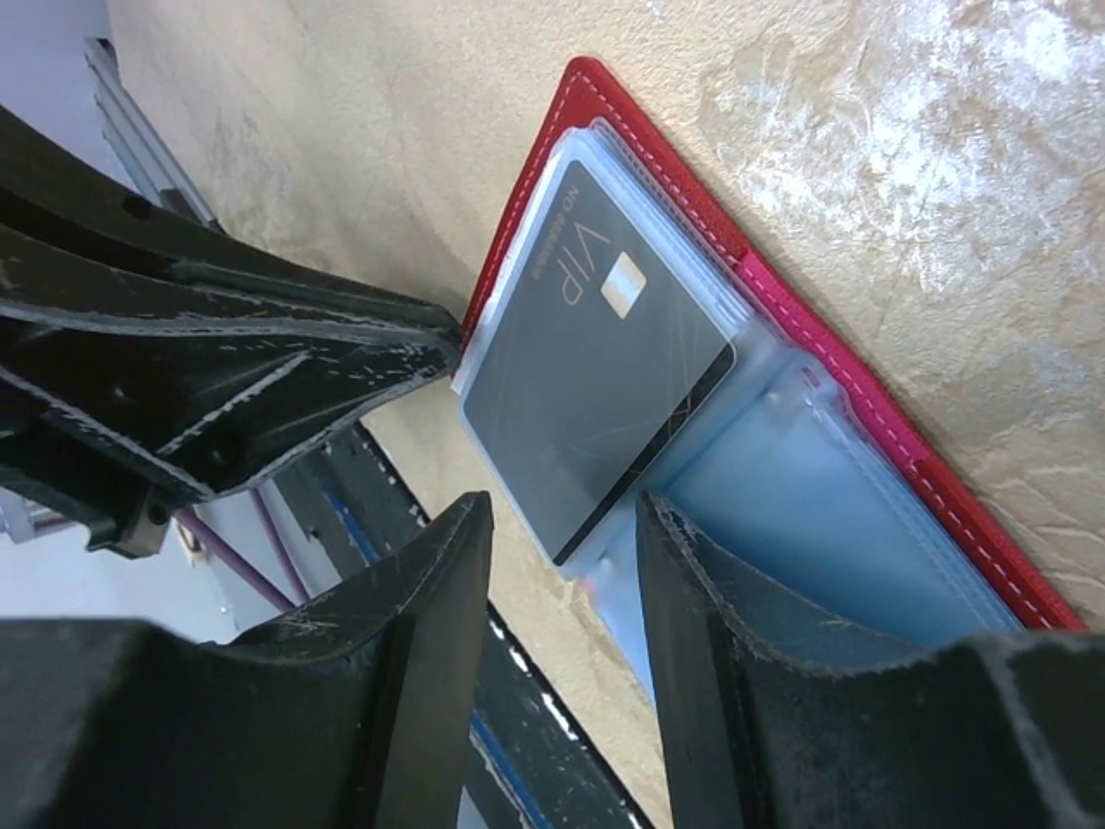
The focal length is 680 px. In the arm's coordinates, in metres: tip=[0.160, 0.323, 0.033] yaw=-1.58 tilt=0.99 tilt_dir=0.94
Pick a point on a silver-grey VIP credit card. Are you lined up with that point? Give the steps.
Silver-grey VIP credit card: pixel (605, 354)
Going straight down, the gripper lands at: (593, 493)
Gap right in the picture ≈ 0.005 m
Gap up in the picture ≈ 0.034 m
Picture right, in the arm's axes = (cos(yaw), sin(yaw)) = (cos(-1.58), sin(-1.58)) = (-0.009, -1.000)
Picture up, in the arm's axes = (-sin(yaw), cos(yaw)) = (1.000, -0.009)
Move = gap right × picture right + gap up × picture up = 0.005 × (-0.009, -1.000) + 0.034 × (1.000, -0.009) = (0.034, -0.005) m
Goal = tip + move = (0.160, 0.323) + (0.034, -0.005) = (0.194, 0.318) m
Distance to move = √(0.034² + (-0.005)²) = 0.034 m
Lined up (within 0.02 m)? 0.034 ≥ 0.02, so no
